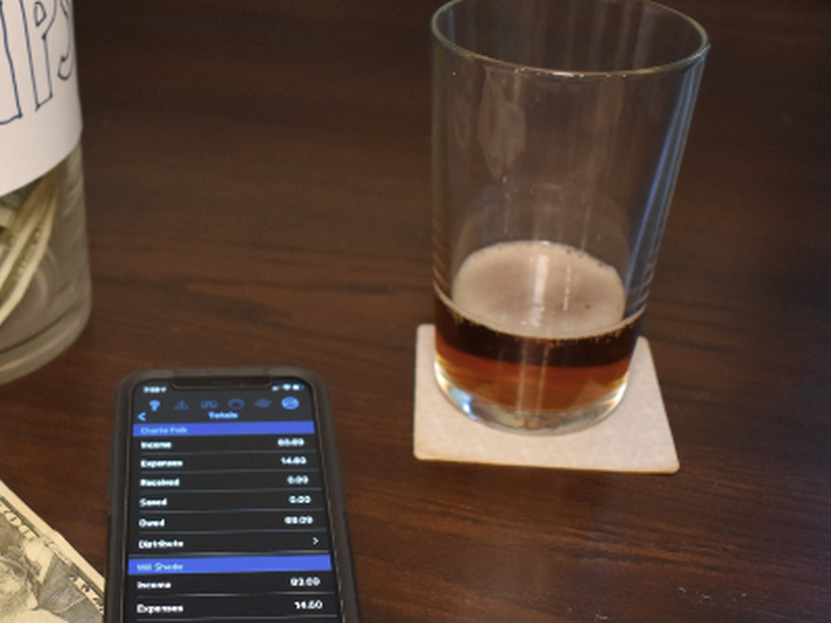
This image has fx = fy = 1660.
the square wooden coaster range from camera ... 61 cm.
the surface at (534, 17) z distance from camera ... 62 cm.
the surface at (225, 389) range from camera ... 62 cm.
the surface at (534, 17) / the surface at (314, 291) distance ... 16 cm.
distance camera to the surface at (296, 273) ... 73 cm.
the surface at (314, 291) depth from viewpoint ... 72 cm.
